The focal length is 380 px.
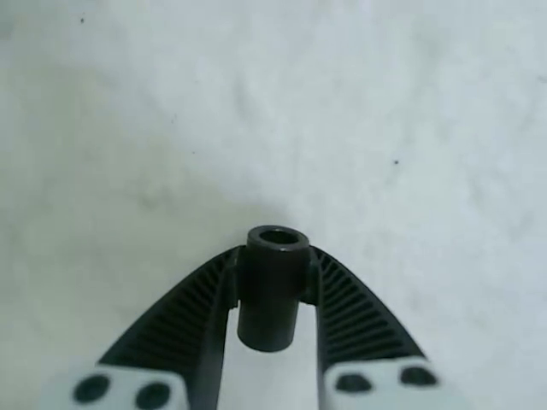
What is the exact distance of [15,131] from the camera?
12.4 centimetres

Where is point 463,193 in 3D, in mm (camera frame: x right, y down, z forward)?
(61, -4, 129)

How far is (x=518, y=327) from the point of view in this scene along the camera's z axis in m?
0.14

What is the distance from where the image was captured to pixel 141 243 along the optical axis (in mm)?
133

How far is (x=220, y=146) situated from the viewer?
0.12 metres

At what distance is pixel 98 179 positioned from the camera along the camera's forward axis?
5.04 inches

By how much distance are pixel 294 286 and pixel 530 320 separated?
0.304ft

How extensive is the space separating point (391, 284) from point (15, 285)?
13.3 cm

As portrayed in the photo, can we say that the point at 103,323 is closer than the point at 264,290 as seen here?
No

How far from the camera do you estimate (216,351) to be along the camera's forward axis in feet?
0.31

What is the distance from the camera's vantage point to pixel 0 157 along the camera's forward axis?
12.6cm

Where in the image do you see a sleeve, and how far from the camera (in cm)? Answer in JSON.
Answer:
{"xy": [272, 295], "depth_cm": 11.4}

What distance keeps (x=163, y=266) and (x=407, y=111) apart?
3.82 inches

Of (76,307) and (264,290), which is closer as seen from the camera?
(264,290)

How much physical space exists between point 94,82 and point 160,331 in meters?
0.08

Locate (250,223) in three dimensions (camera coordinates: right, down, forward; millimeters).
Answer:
(-11, 6, 132)

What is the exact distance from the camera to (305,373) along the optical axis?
147 mm
